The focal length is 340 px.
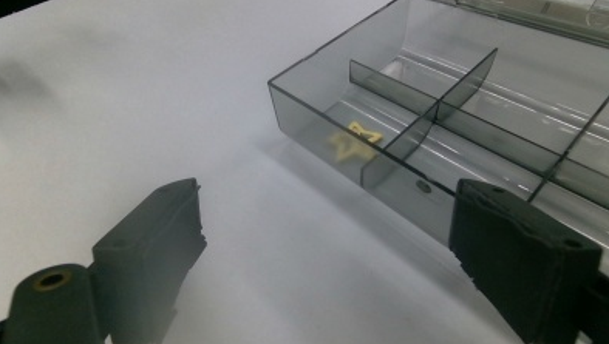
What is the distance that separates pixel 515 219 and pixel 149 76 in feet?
0.881

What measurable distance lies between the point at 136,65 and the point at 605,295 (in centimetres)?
31.0

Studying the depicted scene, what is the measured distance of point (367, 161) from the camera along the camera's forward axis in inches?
5.69

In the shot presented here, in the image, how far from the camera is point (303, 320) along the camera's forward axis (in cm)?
13.7

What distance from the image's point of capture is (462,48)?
22.1 centimetres

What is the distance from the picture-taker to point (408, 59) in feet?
0.775

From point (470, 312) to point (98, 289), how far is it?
0.130 metres

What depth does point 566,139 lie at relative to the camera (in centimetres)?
17.9

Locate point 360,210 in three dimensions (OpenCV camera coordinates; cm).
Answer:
(2.8, 1.9, 16.7)

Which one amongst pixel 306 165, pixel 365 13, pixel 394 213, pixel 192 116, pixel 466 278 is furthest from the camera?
pixel 365 13

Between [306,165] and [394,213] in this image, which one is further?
[306,165]

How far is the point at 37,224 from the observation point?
0.182 meters

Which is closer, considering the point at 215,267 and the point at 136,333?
the point at 136,333

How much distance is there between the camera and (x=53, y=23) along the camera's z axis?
349 mm

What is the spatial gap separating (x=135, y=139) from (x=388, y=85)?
164 mm

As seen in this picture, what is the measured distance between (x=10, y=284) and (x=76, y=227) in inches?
1.49

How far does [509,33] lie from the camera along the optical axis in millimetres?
192

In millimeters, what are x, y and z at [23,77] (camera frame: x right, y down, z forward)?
(-244, -82, 284)

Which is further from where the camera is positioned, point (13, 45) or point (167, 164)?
point (13, 45)

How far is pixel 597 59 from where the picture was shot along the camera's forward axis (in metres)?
0.173

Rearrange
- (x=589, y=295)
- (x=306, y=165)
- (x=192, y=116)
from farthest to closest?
(x=192, y=116), (x=306, y=165), (x=589, y=295)

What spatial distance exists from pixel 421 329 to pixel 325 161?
3.56 inches

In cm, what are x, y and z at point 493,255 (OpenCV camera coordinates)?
(4.5, 2.0, 8.0)
